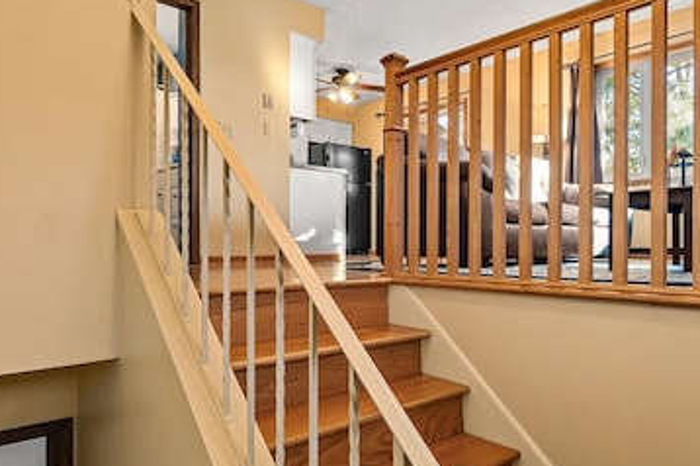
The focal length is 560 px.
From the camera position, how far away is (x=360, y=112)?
28.1ft

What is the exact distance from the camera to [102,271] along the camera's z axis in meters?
1.89

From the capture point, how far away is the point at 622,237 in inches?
69.2

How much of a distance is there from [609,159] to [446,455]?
4.30 metres

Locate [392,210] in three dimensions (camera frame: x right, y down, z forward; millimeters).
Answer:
(200, -99, 2566)

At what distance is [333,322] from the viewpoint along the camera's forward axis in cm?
105

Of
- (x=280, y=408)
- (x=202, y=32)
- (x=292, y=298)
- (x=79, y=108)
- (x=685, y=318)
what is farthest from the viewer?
(x=202, y=32)

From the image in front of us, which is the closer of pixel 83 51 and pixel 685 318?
pixel 685 318

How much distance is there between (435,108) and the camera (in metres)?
2.45

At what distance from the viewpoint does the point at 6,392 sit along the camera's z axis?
2041mm

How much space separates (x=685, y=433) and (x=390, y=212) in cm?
146

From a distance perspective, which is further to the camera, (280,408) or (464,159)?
(464,159)

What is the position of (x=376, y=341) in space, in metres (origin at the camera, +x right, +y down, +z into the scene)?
(0.11, 0.43, 2.17)

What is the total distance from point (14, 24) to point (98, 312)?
35.8 inches

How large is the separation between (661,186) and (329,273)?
2046mm

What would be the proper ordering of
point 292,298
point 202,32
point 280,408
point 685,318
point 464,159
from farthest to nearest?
1. point 202,32
2. point 464,159
3. point 292,298
4. point 685,318
5. point 280,408

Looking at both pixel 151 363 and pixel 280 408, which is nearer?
pixel 280 408

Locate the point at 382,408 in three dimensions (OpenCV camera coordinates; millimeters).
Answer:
(55, 291, 909)

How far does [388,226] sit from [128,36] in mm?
1292

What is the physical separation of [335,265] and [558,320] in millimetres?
2702

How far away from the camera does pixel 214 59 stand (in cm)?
435

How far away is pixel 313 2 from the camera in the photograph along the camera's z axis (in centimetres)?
486

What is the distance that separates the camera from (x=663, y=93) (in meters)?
1.67
